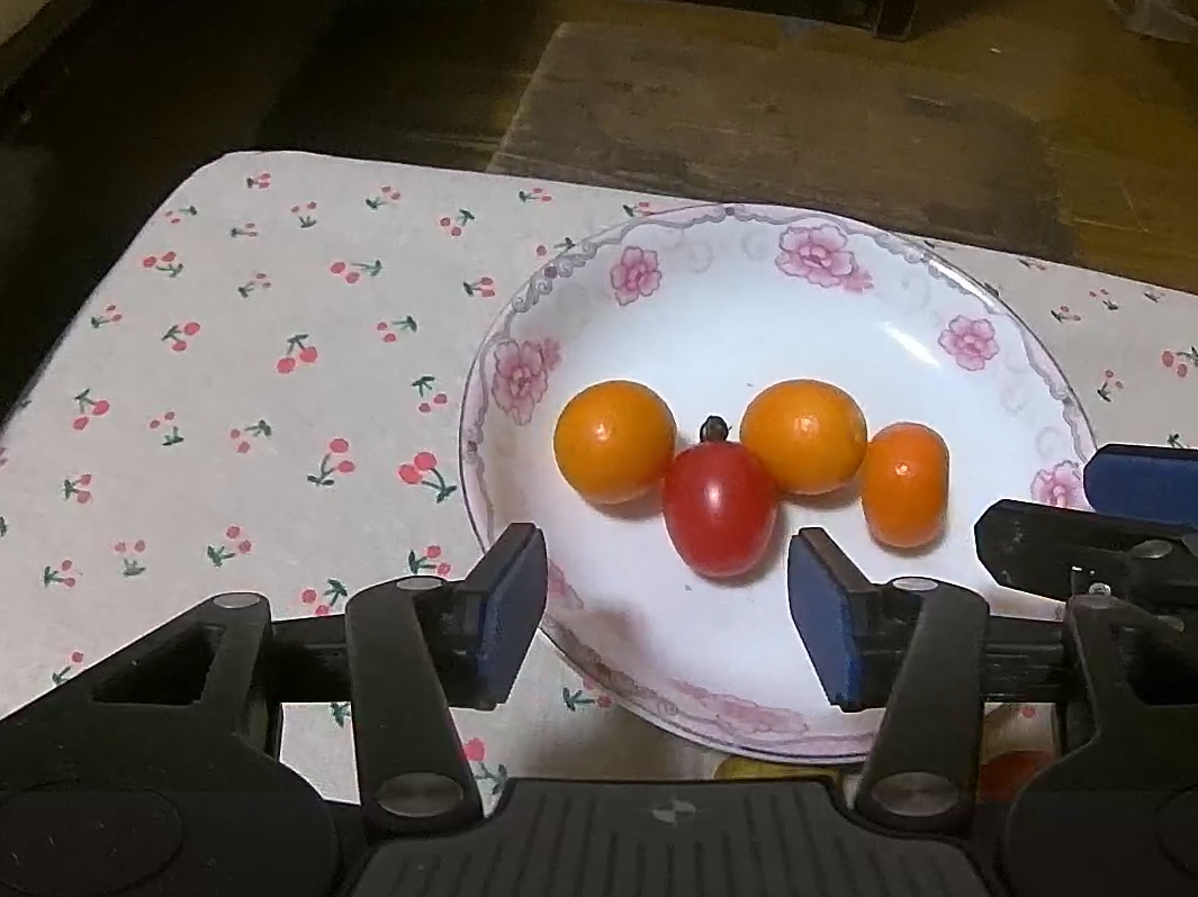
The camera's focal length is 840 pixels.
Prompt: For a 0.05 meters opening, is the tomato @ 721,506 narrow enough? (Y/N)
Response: Y

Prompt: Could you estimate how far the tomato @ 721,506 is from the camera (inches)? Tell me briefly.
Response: From the viewpoint of this photo, the tomato @ 721,506 is 8.3 inches away.

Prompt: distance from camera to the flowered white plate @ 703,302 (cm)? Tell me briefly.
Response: The z-distance from the camera to the flowered white plate @ 703,302 is 28.2 centimeters.

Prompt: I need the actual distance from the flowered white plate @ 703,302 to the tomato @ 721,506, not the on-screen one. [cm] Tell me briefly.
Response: The straight-line distance between the flowered white plate @ 703,302 and the tomato @ 721,506 is 9.0 centimeters.

